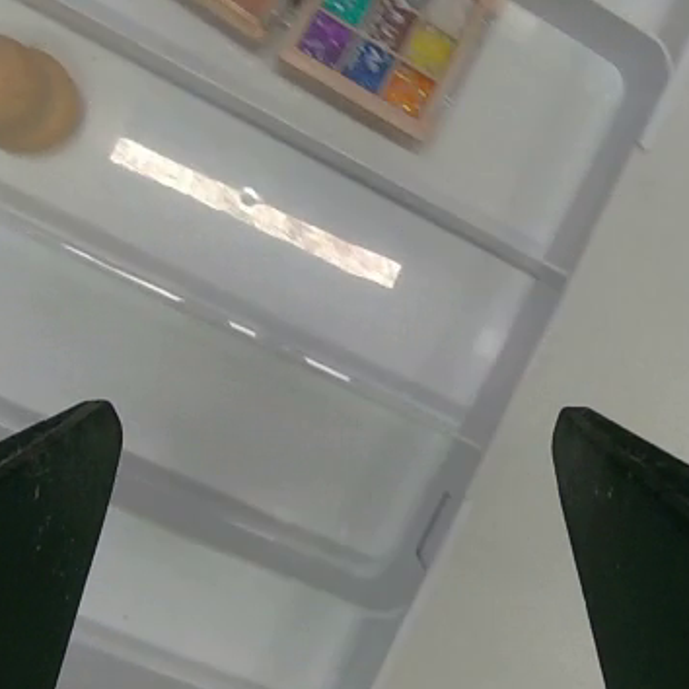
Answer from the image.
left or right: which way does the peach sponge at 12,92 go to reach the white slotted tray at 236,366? right
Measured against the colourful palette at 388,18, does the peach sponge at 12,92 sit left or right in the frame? left
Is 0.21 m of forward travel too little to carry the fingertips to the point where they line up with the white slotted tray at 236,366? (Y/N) N
